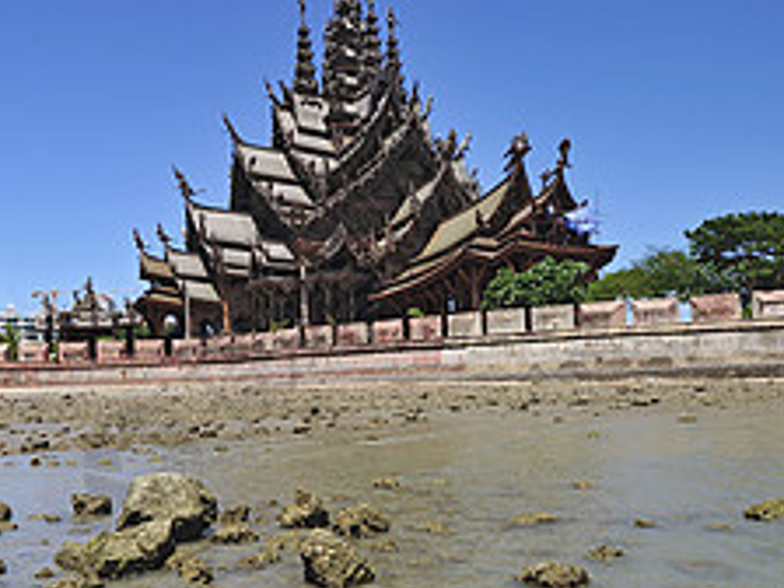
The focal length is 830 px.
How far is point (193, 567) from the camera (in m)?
5.744
